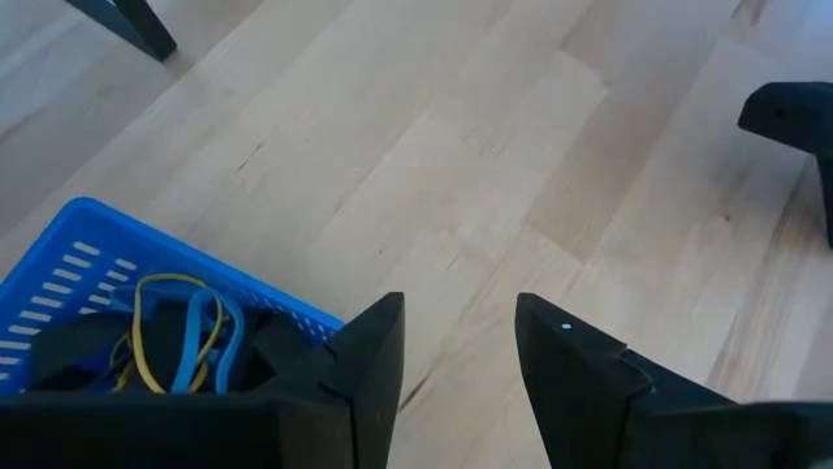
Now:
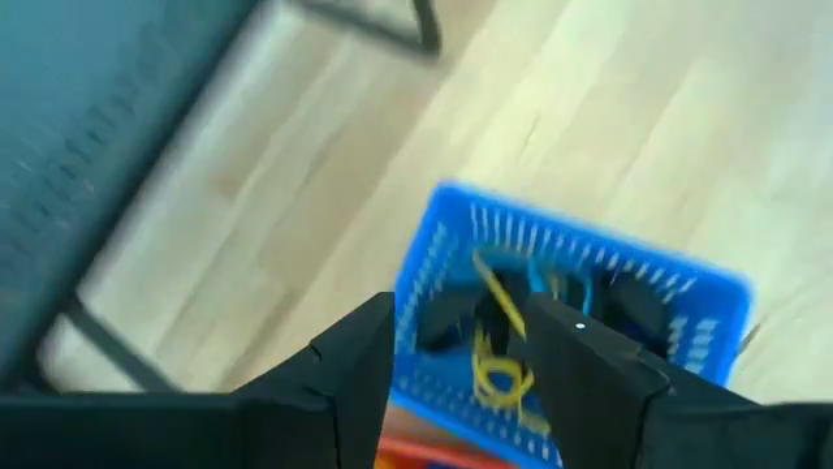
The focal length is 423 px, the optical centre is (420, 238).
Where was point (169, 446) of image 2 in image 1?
on the gripper
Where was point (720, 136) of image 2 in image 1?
[426, 192]
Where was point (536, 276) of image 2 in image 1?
[196, 312]
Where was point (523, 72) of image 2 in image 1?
[259, 93]
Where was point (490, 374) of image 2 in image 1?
hidden
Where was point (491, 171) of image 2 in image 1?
[197, 190]
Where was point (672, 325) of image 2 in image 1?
hidden
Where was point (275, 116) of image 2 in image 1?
out of view
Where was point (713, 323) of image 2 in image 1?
hidden
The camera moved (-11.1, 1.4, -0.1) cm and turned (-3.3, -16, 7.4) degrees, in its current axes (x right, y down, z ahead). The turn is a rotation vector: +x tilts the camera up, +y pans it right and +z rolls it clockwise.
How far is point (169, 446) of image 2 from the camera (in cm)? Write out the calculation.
Match in image 1: it moves with the camera, so can't triangulate
Depth ~ 3.6 cm
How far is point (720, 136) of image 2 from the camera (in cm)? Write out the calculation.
Match in image 1: (426, 192)
Lens distortion: small
With the camera's turn undone = (426, 192) rotated by (3.3, 16, -7.4) degrees = (540, 156)
Parallax in x = 540 - 720 = -180 px
Pixels from centre = 540 - 420 = 120 px
Depth = (focal length * move right - pixels from centre * move ahead) / parallax = (423 * (-11.1) - 120 * (-0.1)) / (-180) = (-4695.3 - (-12)) / (-180) = -4683.3 / (-180) = 26.0 cm
